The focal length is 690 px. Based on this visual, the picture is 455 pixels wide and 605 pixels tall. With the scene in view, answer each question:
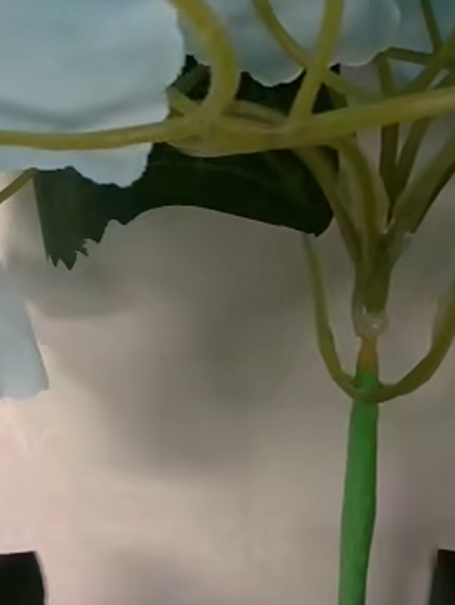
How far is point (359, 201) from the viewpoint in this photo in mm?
110

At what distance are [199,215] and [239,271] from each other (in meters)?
0.013

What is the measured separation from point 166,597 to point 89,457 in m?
0.030

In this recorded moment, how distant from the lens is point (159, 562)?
135 millimetres

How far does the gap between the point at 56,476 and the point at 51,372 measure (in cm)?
2.1

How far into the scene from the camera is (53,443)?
13.6cm

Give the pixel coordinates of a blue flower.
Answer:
(49, 7)

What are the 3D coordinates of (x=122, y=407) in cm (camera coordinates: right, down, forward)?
(-2.0, 1.9, 13.2)

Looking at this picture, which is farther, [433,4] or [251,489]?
[251,489]

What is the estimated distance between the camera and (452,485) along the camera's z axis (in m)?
0.123

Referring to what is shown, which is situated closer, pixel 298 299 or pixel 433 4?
pixel 433 4

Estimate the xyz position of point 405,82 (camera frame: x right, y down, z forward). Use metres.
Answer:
(0.026, -0.032, 0.097)

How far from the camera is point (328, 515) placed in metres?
0.128

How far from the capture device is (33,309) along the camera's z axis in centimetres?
13.3

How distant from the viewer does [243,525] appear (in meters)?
0.131

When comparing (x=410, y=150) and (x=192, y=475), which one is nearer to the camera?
(x=410, y=150)

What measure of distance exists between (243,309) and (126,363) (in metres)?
0.025

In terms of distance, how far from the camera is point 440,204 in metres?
0.116
